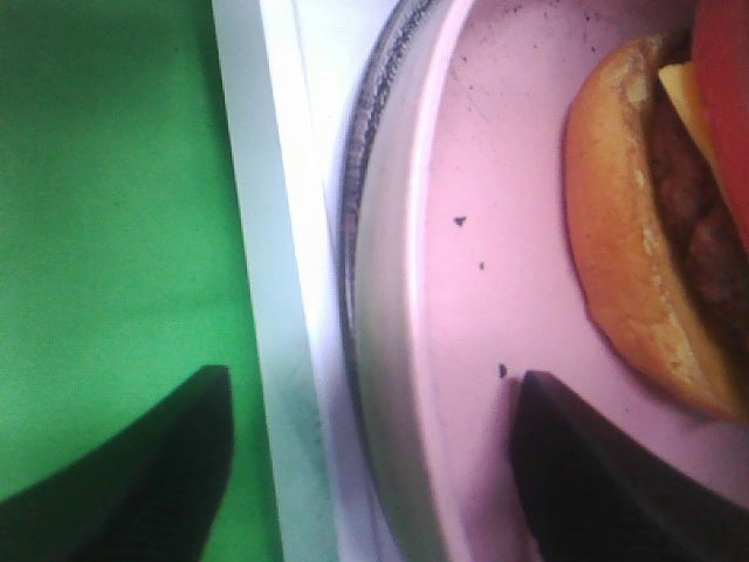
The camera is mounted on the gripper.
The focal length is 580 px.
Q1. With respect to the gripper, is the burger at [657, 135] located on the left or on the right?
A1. Right!

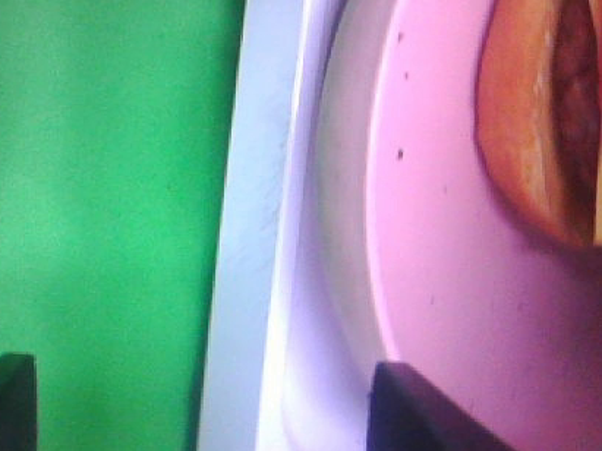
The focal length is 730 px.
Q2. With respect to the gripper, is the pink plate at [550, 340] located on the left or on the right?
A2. Right!

